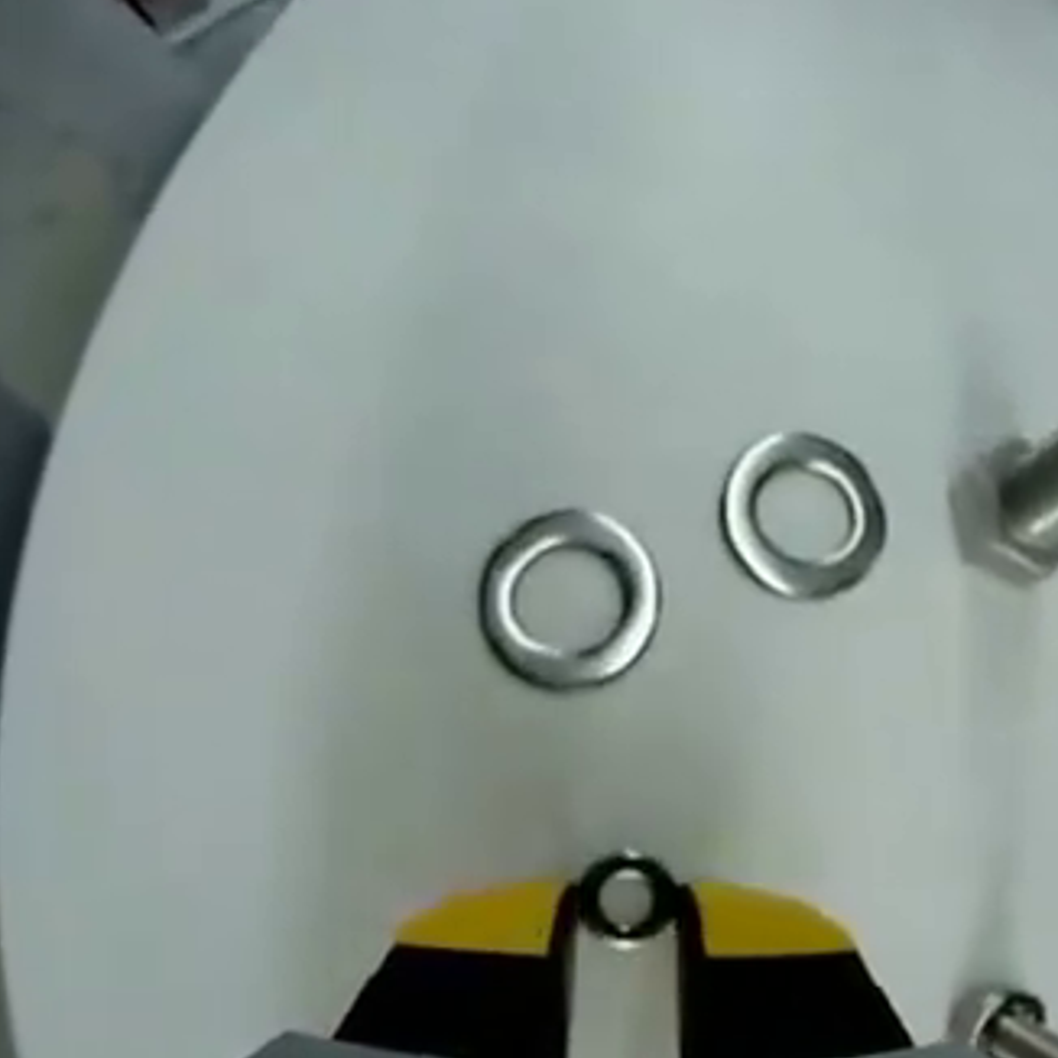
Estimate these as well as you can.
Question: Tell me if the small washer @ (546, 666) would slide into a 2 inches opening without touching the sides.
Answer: Yes

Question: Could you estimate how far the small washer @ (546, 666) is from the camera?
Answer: 128 millimetres

